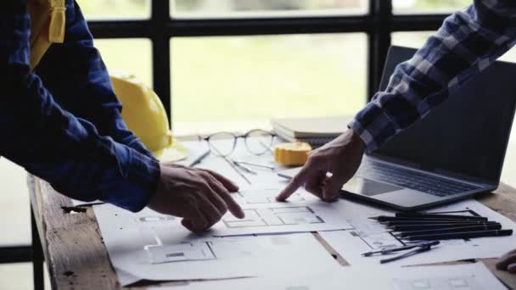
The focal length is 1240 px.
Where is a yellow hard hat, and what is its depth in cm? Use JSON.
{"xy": [146, 116], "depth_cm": 247.0}
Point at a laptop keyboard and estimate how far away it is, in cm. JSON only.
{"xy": [412, 179], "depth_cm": 228.1}
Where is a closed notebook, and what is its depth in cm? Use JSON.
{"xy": [311, 129], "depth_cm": 256.0}
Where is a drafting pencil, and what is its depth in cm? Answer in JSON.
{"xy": [423, 218], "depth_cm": 205.1}
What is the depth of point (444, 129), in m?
2.314
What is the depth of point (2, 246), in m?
2.855
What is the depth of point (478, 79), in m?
2.253
